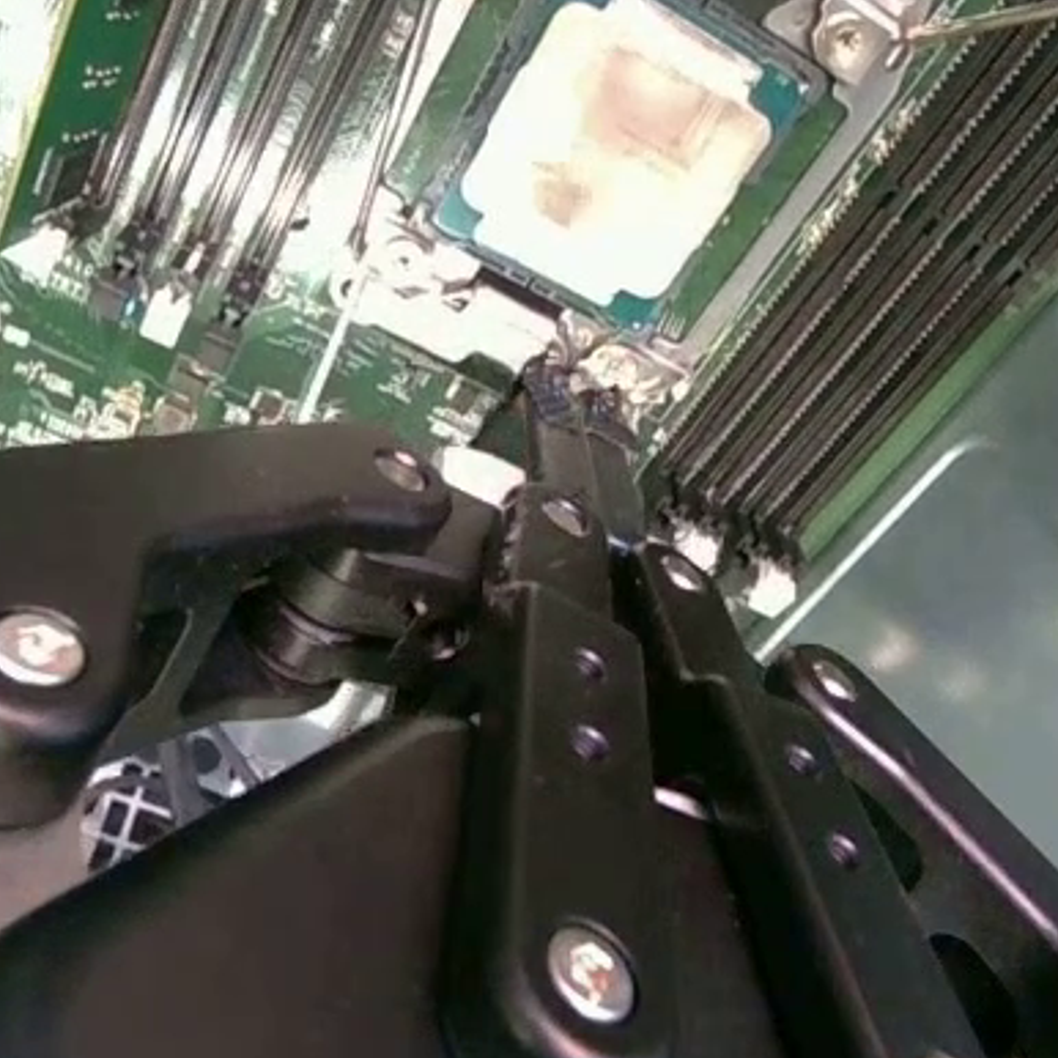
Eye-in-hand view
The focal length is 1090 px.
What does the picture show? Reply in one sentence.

A jointed gripper is reaching down to a circuit board, with its tips close to the corner of a processor between rows of memory slots.

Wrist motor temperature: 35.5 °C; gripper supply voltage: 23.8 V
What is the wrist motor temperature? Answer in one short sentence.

The wrist motor temperature is 35.5 °C.

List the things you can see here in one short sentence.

There is a robot gripper, a circuit board, a processor, rows of long slots and some screws.

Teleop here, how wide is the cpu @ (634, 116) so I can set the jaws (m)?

Approximately 0.043 m.

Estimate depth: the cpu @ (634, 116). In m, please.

I'd say 0.183 m.

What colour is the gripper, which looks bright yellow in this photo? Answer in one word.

Black

